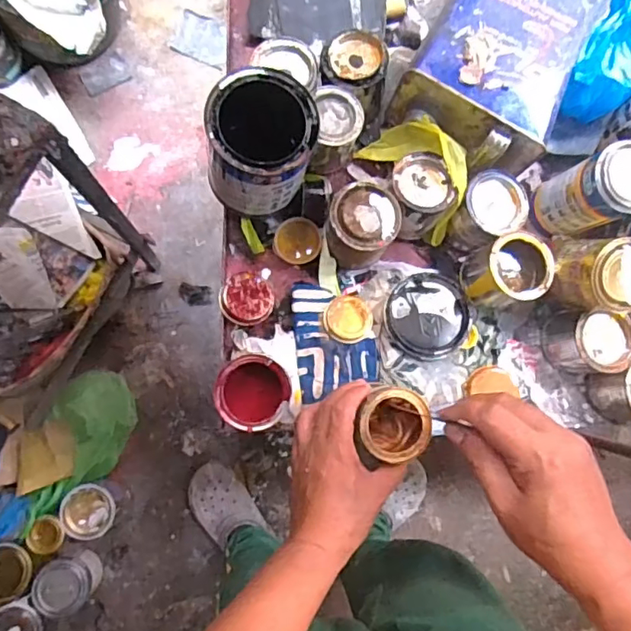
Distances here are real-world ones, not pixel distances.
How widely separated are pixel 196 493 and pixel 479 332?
80.8 cm

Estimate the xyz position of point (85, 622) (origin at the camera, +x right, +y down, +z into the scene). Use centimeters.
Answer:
(-48.5, 64.7, 116.7)

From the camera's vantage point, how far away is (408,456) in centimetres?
49.4

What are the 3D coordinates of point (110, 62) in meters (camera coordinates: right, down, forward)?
(-0.490, -0.603, 1.320)

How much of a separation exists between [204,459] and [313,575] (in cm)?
83.6

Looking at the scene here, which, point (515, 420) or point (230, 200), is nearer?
point (515, 420)

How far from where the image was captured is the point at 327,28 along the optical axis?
64.3 cm

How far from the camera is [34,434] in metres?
1.053

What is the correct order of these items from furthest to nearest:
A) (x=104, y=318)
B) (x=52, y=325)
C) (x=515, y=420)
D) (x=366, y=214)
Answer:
(x=104, y=318)
(x=52, y=325)
(x=366, y=214)
(x=515, y=420)

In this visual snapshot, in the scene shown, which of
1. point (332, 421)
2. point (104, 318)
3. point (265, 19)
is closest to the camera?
point (332, 421)

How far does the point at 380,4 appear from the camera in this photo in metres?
0.647

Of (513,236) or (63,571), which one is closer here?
(513,236)

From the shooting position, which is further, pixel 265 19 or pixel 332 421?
pixel 265 19

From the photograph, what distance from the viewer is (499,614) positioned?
648mm

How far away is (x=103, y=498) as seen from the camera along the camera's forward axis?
110.2 cm

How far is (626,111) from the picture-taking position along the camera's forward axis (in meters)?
0.613

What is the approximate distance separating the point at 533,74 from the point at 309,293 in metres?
0.322

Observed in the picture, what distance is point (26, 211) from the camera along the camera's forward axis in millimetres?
978

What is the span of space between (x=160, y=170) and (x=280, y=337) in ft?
2.804

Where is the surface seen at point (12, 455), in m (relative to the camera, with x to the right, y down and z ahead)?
(-0.565, 0.261, 1.033)

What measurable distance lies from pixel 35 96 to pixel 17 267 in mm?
535

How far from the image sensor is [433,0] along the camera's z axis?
2.283 feet

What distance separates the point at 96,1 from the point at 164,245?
51.0cm
